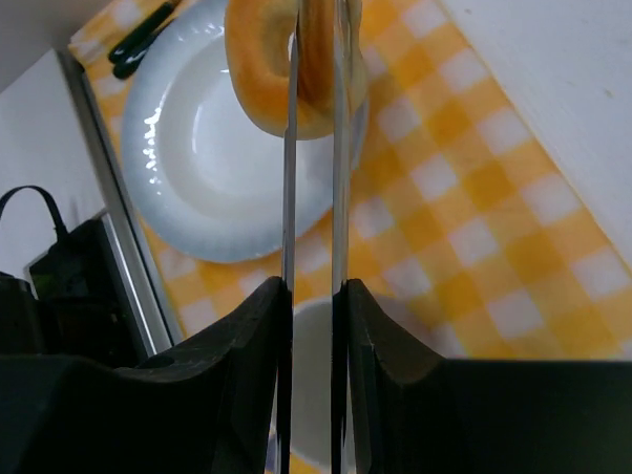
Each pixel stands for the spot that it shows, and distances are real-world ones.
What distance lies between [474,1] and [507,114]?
9.2cm

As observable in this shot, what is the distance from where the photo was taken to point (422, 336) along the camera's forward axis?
10.68 inches

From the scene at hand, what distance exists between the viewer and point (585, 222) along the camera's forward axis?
0.229 metres

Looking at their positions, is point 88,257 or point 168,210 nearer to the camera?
point 168,210

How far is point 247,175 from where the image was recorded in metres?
0.324

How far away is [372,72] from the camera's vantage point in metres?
0.291

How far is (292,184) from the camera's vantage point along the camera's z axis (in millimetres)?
275

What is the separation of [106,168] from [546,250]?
1.259 ft

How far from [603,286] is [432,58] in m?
0.177

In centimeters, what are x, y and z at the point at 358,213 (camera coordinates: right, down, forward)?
(3.1, -1.7, 29.4)

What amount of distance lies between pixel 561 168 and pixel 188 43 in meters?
0.291

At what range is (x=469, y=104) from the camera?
0.261 metres

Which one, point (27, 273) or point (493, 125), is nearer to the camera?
point (493, 125)

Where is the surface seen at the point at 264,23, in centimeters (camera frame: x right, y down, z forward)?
(-2.5, -10.2, 19.6)

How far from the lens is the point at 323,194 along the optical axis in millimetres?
278

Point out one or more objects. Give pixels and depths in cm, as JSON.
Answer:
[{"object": "plate", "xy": [195, 164], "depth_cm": 34.1}]

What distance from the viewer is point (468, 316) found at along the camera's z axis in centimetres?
25.7

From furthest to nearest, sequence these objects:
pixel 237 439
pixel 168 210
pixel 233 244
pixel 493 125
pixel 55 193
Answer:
pixel 55 193
pixel 168 210
pixel 233 244
pixel 493 125
pixel 237 439
